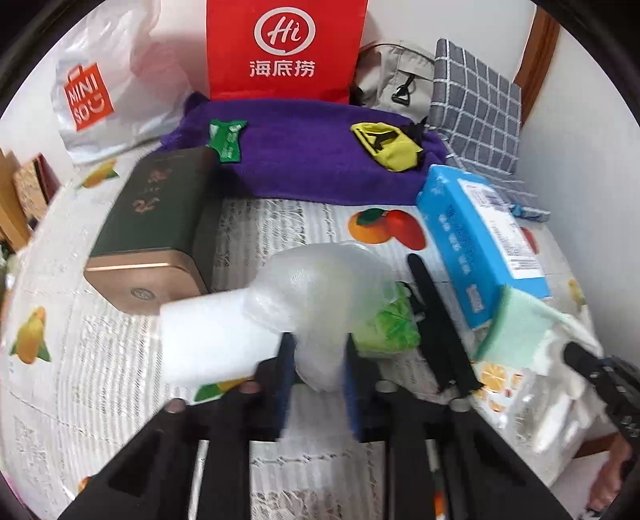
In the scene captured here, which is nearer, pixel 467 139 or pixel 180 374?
pixel 180 374

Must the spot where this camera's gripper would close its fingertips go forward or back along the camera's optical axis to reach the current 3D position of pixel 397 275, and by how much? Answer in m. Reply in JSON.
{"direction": "forward", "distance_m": 0.071}

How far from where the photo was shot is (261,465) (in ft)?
0.37

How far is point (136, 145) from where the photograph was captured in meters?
0.26

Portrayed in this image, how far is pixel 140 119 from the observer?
224 mm

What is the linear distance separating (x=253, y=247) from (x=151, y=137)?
0.906 feet

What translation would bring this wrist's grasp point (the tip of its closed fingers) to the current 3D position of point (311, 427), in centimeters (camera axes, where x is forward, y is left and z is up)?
(0.0, 0.2, -5.7)

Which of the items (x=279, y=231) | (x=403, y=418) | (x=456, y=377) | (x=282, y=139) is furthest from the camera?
(x=282, y=139)

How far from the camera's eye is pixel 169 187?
13.7 cm

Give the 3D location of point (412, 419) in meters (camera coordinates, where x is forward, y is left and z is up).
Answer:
(0.060, -0.029, -0.042)

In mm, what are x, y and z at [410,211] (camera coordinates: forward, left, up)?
(249, -104, 73)

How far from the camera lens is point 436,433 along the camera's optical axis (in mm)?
63

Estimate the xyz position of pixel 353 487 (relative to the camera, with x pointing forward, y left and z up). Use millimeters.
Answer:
(111, -23, -131)

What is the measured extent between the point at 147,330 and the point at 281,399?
0.13 meters

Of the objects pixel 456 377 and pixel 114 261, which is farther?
pixel 456 377

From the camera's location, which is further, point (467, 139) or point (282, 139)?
point (467, 139)

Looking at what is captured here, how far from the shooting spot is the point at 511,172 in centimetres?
37.1

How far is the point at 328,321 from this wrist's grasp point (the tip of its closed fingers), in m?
0.01

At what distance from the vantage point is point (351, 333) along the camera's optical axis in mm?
123

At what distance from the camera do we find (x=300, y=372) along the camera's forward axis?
135 mm

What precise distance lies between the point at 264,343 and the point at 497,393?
182 millimetres

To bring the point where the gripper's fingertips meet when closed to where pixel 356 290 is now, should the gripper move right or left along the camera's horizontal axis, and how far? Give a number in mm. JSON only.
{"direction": "right", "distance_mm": 25}

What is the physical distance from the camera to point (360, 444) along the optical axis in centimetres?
12.8

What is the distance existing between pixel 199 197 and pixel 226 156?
0.458 ft

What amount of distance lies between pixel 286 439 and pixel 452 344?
0.14 metres

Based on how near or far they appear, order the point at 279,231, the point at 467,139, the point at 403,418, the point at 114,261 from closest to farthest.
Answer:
the point at 403,418 < the point at 114,261 < the point at 279,231 < the point at 467,139

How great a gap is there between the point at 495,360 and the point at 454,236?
11.4 cm
